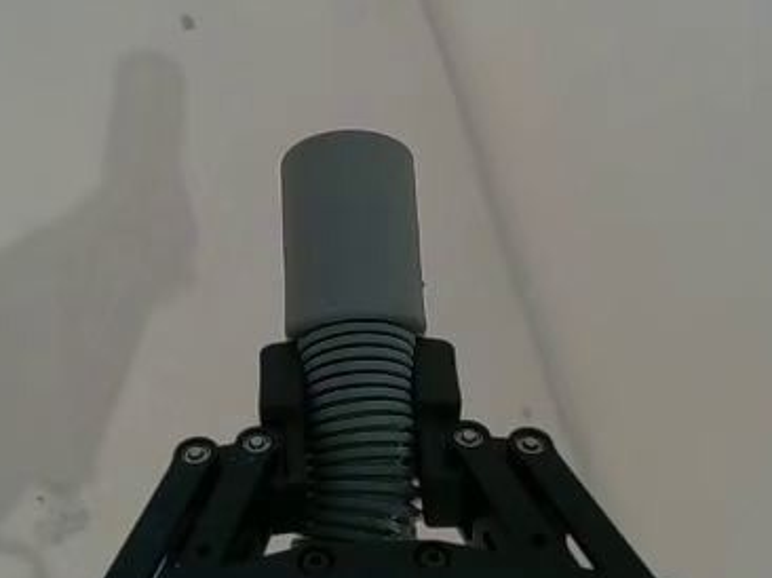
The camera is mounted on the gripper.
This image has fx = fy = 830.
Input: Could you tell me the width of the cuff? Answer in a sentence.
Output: I'd estimate 1.1 inches.
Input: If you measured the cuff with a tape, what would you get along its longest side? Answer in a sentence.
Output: That's around 1.6 inches.
